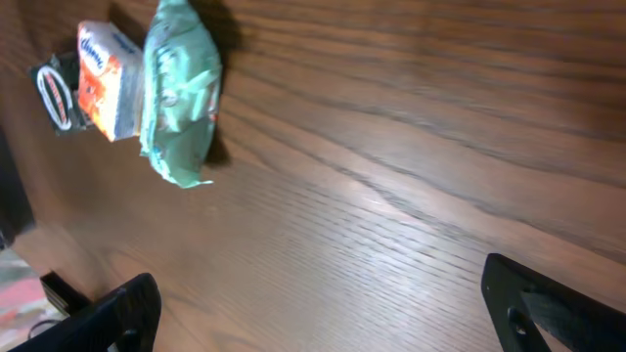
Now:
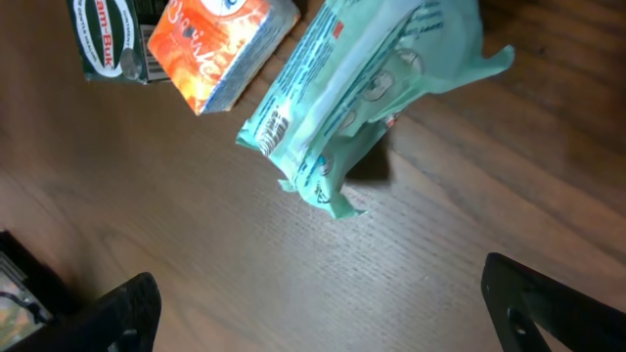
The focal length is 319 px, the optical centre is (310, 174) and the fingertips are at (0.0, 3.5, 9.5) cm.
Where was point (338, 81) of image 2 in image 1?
[147, 99]
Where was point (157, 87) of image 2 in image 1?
[94, 130]
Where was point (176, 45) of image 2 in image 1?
[87, 99]
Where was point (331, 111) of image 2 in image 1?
[150, 118]
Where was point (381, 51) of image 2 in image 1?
[154, 76]
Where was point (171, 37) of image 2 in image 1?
[84, 95]
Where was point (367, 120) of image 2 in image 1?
[186, 119]
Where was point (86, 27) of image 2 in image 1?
[49, 101]
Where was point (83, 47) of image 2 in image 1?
[50, 114]
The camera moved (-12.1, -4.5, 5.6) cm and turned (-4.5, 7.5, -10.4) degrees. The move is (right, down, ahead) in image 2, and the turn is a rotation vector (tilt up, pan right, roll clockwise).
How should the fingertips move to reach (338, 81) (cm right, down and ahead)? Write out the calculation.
Same point in image 1: (147, 99)
Lens distortion: small
Corrected for the turn = (147, 99) rotated by (4.5, -7.5, 10.4) degrees = (106, 29)
Parallax in x = 106 − 338 = -232 px
Pixels from centre = 106 − 310 = -204 px
Depth = (focal length × move right − pixels from centre × move ahead) / parallax = (319 × (-12.1) − (-204) × 5.6) / (-232) = (-3859.9 − (-1142.4)) / (-232) = -2717.5 / (-232) = 11.7 cm
Right of the camera = (x − centre x) × depth / focal length = (338 − 310) × 11.7 / 319 = 1.0 cm
Down from the camera = (y − centre y) × depth / focal length = (81 − 174) × 11.7 / 319 = -3.4 cm
From the fingertips = (right, down, depth) − fingertips = (1.0, -3.4, 11.7) − (0.0, 3.5, 9.5) = (1.0, -6.9, 2.2) cm
Between the fingers? no
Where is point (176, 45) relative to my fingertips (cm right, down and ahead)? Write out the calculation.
Same point in image 1: (87, 99)
Lens distortion: small
Corrected for the turn = (87, 99) rotated by (4.5, -7.5, 10.4) degrees = (33, 13)
Parallax in x = 33 − 176 = -143 px
Pixels from centre = 33 − 310 = -277 px
Depth = (focal length × move right − pixels from centre × move ahead) / parallax = (319 × (-12.1) − (-277) × 5.6) / (-143) = (-3859.9 − (-1551.2)) / (-143) = -2308.7 / (-143) = 16.1 cm
Right of the camera = (x − centre x) × depth / focal length = (176 − 310) × 16.1 / 319 = -6.8 cm
Down from the camera = (y − centre y) × depth / focal length = (45 − 174) × 16.1 / 319 = -6.5 cm
From the fingertips = (right, down, depth) − fingertips = (-6.8, -6.5, 16.1) − (0.0, 3.5, 9.5) = (-6.8, -10.0, 6.6) cm
Between the fingers? no
